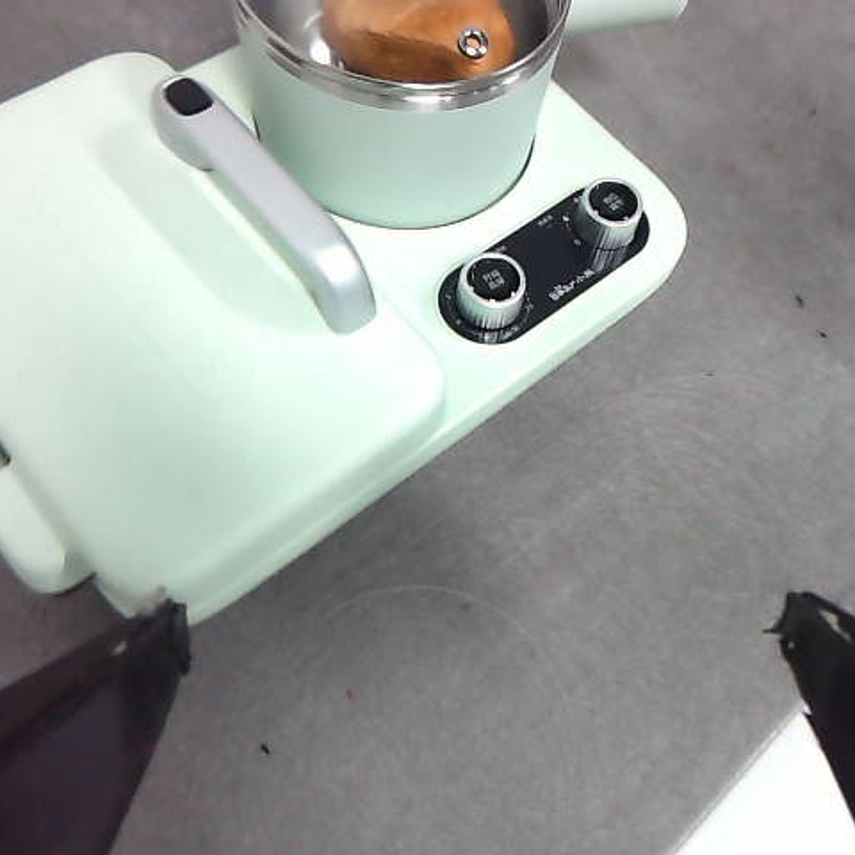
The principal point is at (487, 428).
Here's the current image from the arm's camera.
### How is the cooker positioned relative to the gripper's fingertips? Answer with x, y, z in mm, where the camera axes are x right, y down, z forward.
(-147, -60, 217)

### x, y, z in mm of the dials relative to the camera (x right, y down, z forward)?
(3, -65, 395)

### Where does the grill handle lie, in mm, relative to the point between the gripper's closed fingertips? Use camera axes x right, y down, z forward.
(-91, -123, 213)

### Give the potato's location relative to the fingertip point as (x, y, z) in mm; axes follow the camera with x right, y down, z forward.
(-35, -210, 248)

